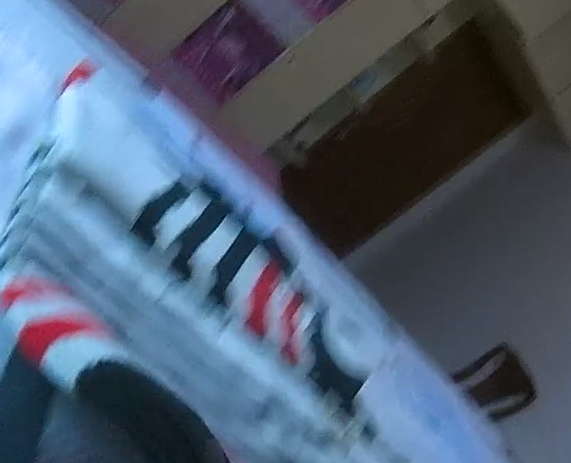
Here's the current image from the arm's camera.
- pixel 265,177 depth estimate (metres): 2.232
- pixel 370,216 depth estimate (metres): 4.020
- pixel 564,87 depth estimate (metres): 3.245
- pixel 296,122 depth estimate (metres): 3.090
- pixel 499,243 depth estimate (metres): 3.392
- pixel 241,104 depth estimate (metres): 2.964
